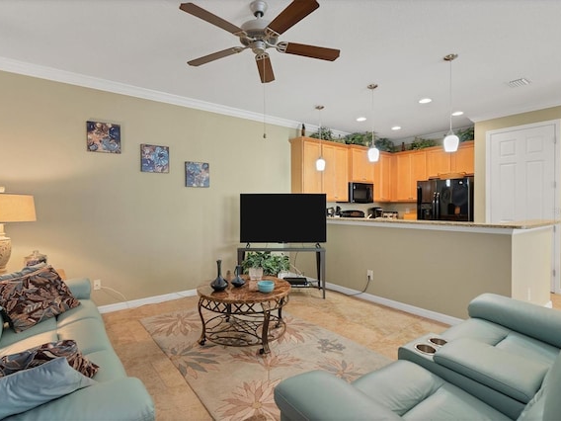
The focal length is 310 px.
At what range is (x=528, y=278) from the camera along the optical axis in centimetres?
325

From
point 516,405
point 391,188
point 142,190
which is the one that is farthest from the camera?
point 391,188

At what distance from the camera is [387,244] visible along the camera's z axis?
153 inches

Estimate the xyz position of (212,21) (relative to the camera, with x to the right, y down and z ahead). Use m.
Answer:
(-0.44, -1.23, 1.98)

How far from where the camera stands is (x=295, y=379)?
1.12m

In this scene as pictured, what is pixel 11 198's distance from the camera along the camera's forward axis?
2.64m

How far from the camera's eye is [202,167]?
433cm

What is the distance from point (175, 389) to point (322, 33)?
3.01 metres

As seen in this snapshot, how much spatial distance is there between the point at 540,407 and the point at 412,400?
1.46 feet

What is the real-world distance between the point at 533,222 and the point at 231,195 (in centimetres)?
366

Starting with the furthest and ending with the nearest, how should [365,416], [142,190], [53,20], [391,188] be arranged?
[391,188]
[142,190]
[53,20]
[365,416]

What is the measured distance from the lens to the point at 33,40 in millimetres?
2633

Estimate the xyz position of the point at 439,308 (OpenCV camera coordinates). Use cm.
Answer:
(172, 107, 339)

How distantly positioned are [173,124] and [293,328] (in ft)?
9.82

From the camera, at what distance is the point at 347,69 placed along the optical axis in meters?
3.32

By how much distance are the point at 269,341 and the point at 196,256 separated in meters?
1.91

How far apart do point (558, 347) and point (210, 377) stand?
2.15m

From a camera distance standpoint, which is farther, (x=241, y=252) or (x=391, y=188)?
(x=391, y=188)

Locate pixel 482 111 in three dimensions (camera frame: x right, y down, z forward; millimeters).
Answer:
(3076, -1515, 4779)

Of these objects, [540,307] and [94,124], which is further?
[94,124]

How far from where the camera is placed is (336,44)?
2814mm

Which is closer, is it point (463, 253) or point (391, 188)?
point (463, 253)

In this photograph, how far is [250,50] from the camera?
113 inches
